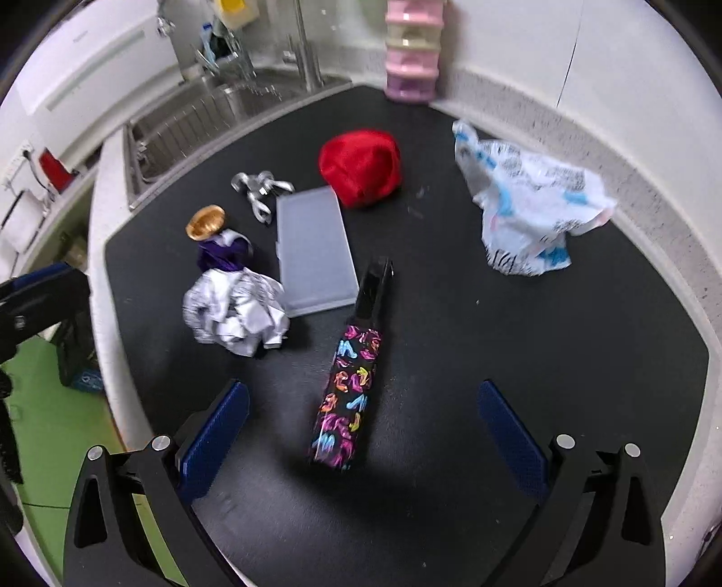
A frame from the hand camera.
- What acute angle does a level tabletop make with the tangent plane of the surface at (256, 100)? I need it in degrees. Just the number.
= 82
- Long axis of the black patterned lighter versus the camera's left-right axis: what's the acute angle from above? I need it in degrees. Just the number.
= 76
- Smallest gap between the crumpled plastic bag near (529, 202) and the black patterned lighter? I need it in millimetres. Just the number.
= 61
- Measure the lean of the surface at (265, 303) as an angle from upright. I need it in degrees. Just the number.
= 40
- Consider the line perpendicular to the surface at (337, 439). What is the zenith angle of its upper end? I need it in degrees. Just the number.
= 6
